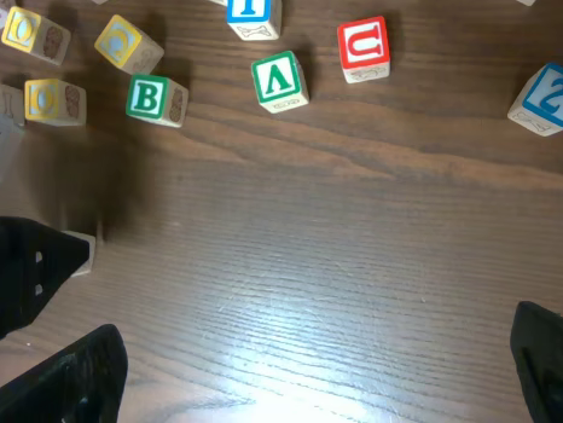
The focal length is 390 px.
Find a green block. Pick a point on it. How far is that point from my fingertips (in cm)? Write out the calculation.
Where the fingertips would meet: pixel (304, 347), depth ≈ 9.5 cm
Green block: pixel (276, 70), depth ≈ 25.7 cm
Ahead = object depth - fingertip depth = 25.7 - 9.5 = 16.2 cm
Right of the fingertips ≈ -1.9 cm
Down from the fingertips ≈ -12.2 cm
Distance = √(ahead² + right² + down²) = √(16.2² + (-1.9)² + (-12.2)²) = 20.4 cm
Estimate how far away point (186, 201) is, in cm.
30.4
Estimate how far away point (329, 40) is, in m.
0.281
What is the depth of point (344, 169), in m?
0.279
